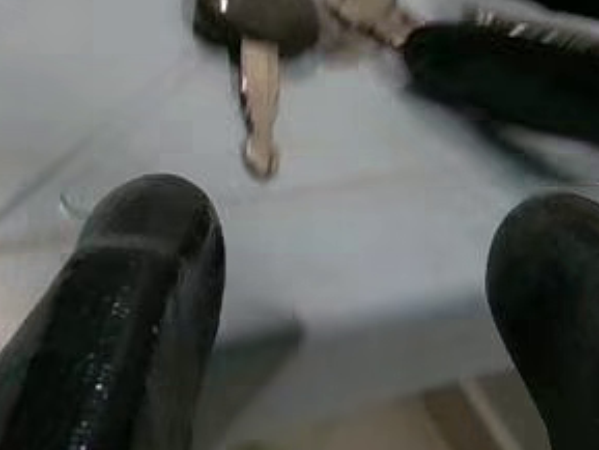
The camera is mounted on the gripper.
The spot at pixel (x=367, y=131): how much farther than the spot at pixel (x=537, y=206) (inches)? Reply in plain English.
Around 4 in, I think.
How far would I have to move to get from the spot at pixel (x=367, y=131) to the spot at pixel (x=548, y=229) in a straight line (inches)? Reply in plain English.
Looks like 4 in.
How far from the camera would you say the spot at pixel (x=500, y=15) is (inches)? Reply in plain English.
The depth is 10 in.
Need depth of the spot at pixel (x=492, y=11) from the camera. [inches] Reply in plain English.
Around 10 in.
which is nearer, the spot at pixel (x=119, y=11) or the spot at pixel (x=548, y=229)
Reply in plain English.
The spot at pixel (x=548, y=229), I think.
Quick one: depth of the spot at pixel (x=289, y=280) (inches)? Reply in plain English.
Depth: 6 in.
